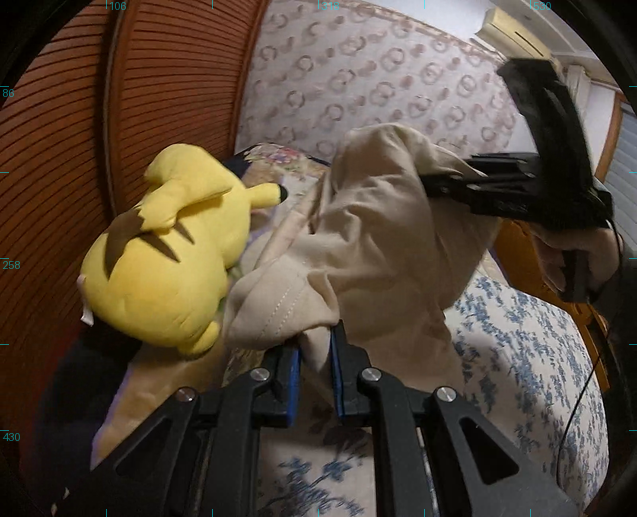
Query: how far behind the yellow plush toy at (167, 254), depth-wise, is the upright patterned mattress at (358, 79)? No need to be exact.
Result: 46 in
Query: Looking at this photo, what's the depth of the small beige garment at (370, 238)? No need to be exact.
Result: 6 in
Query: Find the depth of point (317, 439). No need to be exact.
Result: 4 in
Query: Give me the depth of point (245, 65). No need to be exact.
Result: 29 in
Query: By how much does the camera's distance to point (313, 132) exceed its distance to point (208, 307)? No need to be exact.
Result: 57 in
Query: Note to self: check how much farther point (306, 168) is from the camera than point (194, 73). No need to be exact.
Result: 26 in
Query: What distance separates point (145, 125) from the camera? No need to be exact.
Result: 17 in
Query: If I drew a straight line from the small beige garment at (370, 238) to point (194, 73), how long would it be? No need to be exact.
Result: 31 in
